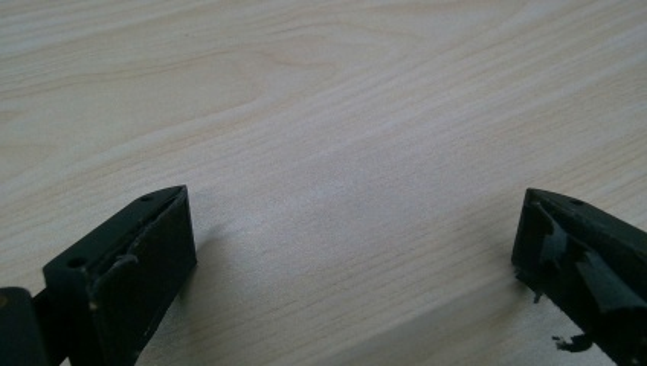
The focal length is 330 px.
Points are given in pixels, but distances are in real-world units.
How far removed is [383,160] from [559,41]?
92 mm

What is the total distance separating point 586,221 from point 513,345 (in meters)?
0.04

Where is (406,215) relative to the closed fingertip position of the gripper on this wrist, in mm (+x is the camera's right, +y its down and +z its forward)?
(17, 3, -7)

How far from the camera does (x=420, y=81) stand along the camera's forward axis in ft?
0.42

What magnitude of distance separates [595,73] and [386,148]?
8.8 centimetres

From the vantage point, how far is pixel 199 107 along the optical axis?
0.13 meters

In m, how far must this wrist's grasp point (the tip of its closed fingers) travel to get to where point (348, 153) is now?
0.02

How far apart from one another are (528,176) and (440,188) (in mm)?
30

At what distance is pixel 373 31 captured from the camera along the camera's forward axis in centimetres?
14.2

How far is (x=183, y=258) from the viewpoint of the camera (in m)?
0.08

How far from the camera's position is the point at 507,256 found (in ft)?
0.33

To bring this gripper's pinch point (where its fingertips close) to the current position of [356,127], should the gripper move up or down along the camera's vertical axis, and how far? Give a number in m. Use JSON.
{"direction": "up", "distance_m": 0.028}

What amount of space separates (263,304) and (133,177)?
6.3 cm

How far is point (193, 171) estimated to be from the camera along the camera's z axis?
114 mm

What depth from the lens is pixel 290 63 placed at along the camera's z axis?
13.5cm

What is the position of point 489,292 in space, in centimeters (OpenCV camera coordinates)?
(4.8, 3.2, 9.6)

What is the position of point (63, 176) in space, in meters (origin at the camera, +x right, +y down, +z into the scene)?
(-0.090, -0.002, 0.114)

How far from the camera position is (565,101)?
0.12 metres

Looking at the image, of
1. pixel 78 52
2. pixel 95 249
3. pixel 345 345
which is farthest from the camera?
pixel 78 52

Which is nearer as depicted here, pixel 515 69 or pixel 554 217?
pixel 554 217

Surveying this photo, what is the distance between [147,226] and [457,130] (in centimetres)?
10.3

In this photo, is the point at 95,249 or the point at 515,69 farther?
the point at 515,69

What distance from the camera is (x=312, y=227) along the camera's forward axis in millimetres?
105

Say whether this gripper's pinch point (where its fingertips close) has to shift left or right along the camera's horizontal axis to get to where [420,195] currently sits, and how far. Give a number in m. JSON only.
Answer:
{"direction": "right", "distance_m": 0.022}

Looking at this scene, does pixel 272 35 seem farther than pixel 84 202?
Yes

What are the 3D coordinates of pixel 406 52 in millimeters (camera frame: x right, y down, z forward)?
(34, -54, 136)

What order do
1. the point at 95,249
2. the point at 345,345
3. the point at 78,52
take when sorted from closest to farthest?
the point at 95,249
the point at 345,345
the point at 78,52
